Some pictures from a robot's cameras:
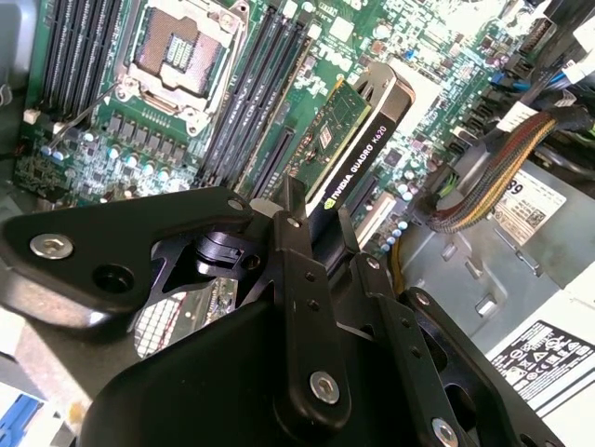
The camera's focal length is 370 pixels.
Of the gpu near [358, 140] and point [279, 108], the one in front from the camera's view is the gpu near [358, 140].
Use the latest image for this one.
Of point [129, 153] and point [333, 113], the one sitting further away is point [129, 153].
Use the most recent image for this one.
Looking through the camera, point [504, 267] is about 23.0 centimeters away.
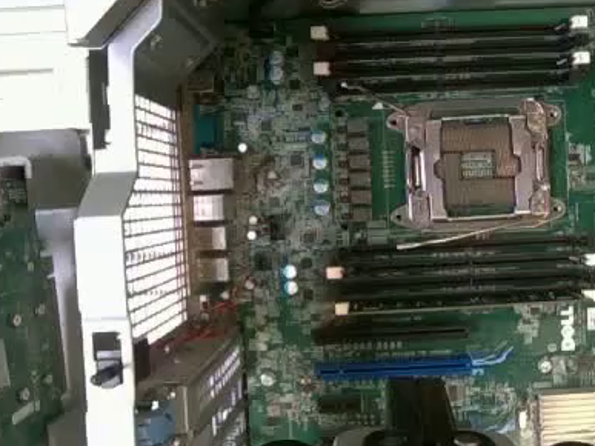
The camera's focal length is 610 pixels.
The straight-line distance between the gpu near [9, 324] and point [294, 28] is 22.4 centimeters.
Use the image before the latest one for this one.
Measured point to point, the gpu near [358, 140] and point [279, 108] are 15.9 centimeters apart.
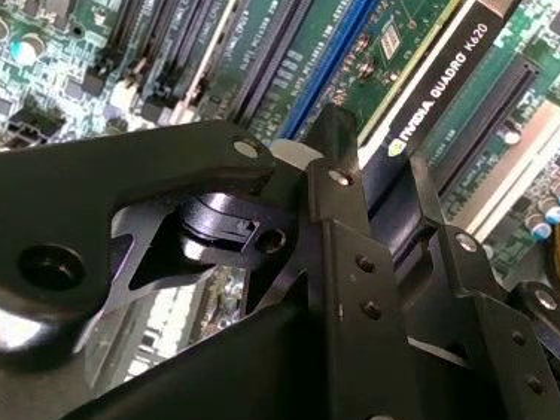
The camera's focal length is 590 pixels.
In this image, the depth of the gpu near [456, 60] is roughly 12.7 centimeters.
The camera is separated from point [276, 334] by 8.0 centimeters.
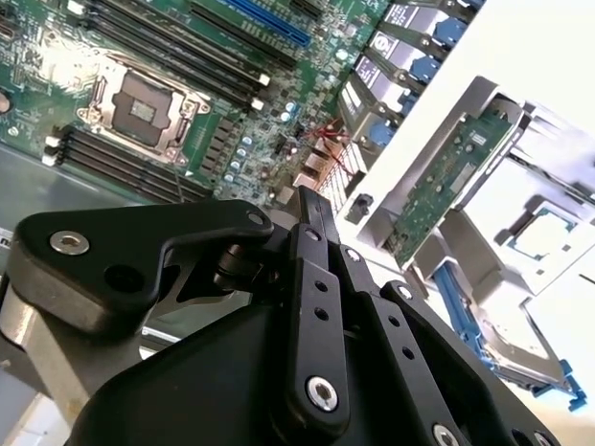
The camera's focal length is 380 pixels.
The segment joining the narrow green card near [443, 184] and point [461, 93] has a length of 16.2 centimeters.
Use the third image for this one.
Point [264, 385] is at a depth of 7.3 centimeters.
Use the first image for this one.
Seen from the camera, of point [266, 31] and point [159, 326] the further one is point [159, 326].
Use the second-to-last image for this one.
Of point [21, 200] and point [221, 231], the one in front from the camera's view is point [21, 200].
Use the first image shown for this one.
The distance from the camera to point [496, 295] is 22.7 centimeters.
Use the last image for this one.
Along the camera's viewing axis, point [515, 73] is 33.2 centimeters out.
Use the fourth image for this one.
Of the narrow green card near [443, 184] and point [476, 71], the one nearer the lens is point [476, 71].
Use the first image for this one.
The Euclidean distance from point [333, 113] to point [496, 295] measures 15.8 centimeters.
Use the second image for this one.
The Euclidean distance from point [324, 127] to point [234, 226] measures 7.8 centimeters.
